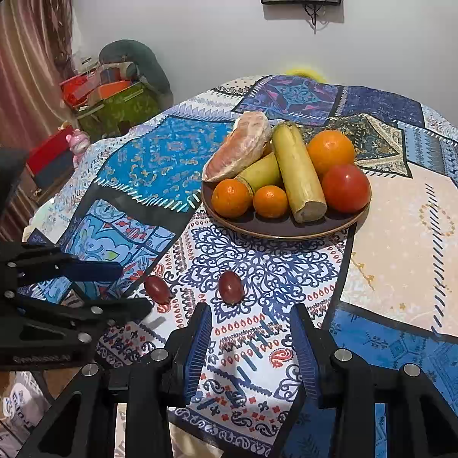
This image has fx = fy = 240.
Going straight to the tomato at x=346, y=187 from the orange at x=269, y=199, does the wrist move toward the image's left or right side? right
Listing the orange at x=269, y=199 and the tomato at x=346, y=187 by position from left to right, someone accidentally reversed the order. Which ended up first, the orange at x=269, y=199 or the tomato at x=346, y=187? the tomato
